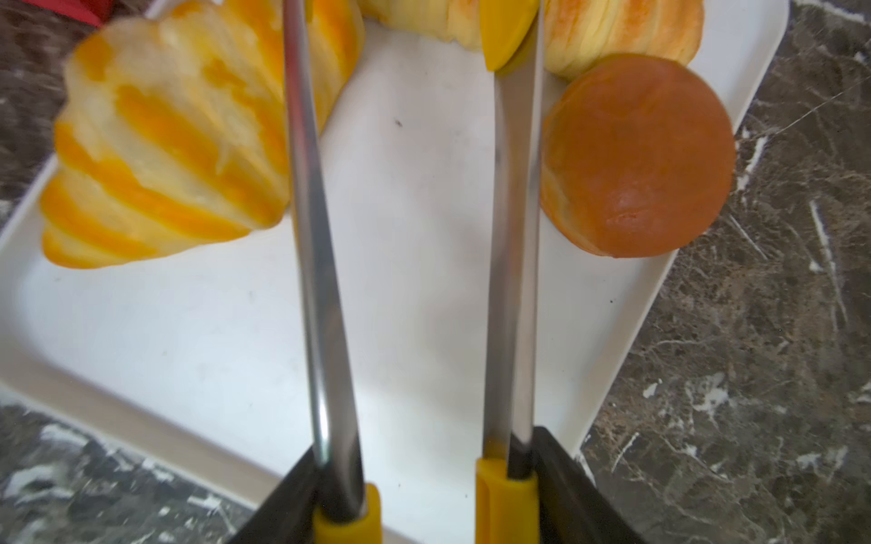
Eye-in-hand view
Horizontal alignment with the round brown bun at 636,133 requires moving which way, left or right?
right
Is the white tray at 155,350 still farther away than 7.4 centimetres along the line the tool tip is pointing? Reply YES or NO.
NO.
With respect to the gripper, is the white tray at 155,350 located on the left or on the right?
left
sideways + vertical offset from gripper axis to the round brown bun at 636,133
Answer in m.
0.088 to the right, 0.079 up
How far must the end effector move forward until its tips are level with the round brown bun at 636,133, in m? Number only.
0.084
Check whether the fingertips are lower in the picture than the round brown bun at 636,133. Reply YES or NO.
YES.
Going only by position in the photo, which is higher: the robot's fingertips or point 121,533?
The robot's fingertips.
